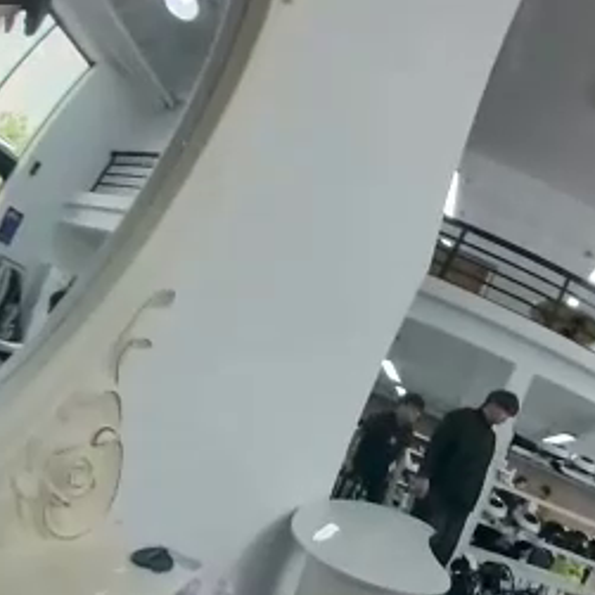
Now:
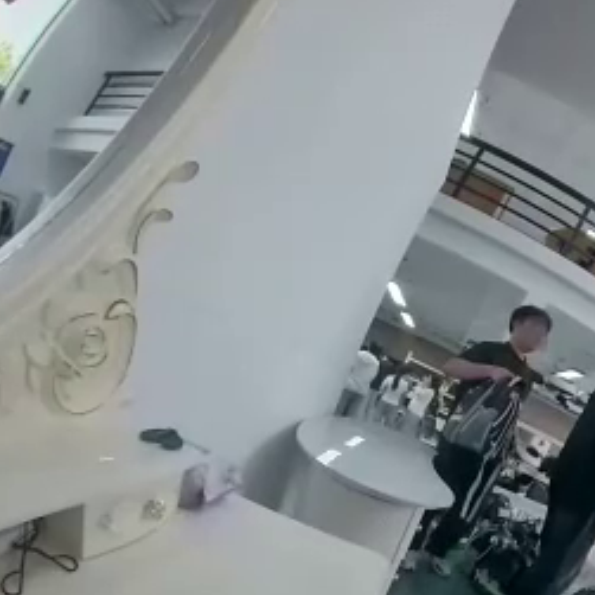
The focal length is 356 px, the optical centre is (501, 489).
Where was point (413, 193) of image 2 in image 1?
[400, 275]
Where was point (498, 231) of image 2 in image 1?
[484, 307]
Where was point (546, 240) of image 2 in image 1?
[529, 313]
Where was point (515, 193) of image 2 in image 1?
[498, 270]
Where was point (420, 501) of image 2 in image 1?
[416, 590]
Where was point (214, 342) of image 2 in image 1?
[204, 451]
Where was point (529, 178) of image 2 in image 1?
[510, 255]
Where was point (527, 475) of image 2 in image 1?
[526, 541]
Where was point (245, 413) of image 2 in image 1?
[238, 511]
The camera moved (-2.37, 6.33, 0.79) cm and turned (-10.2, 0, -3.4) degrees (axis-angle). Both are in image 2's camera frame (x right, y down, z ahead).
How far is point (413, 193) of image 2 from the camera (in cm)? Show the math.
In image 1: (400, 275)
Lens distortion: too large to triangulate
Depth by eye: about 114.2 cm
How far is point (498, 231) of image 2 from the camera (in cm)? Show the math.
In image 1: (484, 307)
Lens distortion: too large to triangulate
Depth by eye: about 311.7 cm
